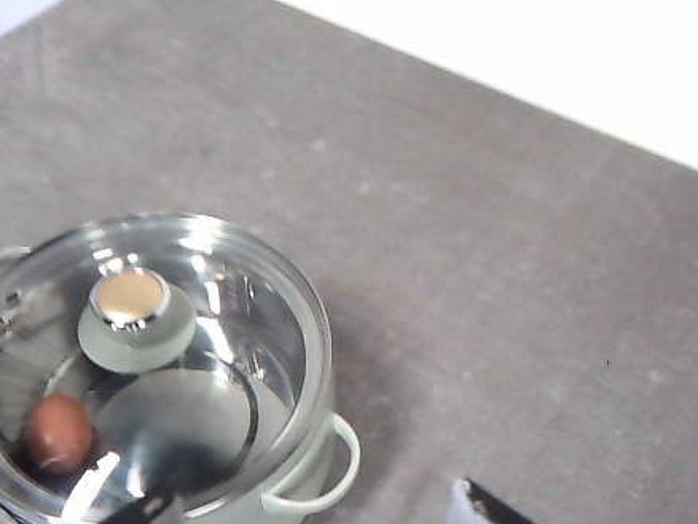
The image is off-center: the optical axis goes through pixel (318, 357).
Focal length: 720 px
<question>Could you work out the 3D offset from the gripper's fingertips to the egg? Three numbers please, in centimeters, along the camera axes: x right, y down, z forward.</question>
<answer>[-17.3, 2.3, 34.7]</answer>
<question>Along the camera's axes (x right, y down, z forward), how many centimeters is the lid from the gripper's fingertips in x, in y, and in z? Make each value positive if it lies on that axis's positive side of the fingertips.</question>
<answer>[-9.9, -2.7, 28.4]</answer>
